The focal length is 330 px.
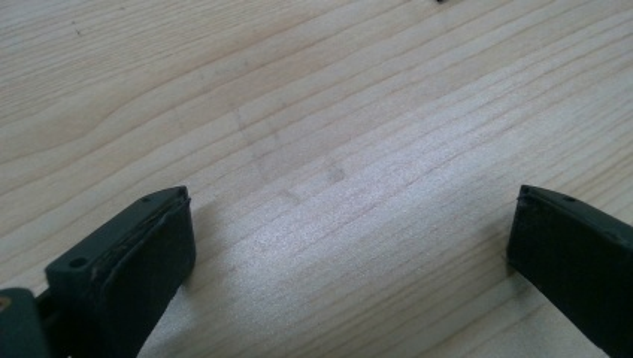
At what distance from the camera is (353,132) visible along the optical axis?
0.363 feet

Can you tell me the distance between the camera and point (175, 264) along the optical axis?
0.077 meters

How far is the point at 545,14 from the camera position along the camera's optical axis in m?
0.126

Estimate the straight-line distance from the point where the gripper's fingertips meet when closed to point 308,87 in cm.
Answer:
4.3

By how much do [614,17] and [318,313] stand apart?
0.513 ft

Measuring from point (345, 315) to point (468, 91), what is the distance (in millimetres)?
87

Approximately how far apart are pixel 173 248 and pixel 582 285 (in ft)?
0.291

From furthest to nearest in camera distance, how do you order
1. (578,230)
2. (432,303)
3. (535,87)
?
(535,87), (432,303), (578,230)

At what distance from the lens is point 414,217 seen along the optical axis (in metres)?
0.101

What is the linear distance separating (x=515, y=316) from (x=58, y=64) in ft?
0.580

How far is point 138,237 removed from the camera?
0.064m

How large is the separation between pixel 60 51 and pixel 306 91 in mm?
97

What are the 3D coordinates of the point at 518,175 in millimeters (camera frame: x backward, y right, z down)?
(-104, 65, -1)

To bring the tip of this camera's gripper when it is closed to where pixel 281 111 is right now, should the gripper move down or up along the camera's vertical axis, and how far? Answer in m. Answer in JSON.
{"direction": "up", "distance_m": 0.031}

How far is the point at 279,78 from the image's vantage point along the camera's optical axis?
0.118 m

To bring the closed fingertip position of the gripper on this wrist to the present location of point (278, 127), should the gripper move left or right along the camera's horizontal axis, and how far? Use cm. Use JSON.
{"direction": "left", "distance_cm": 2.3}

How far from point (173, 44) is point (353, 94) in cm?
7.2

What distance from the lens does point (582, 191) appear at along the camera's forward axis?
4.02 inches

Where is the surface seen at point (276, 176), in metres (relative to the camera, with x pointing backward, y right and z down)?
(-0.106, -0.013, -0.001)

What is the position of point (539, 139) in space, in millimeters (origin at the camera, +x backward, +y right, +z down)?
(-109, 75, -13)

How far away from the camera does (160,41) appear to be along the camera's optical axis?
124 millimetres

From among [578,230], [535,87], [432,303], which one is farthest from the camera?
[535,87]

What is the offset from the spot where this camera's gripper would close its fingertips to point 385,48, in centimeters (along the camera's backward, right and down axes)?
(-0.8, 1.6, -5.7)

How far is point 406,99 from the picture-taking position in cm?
11.5

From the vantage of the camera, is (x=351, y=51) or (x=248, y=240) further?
(x=351, y=51)

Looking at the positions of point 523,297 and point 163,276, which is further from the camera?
point 523,297

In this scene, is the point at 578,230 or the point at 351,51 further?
the point at 351,51
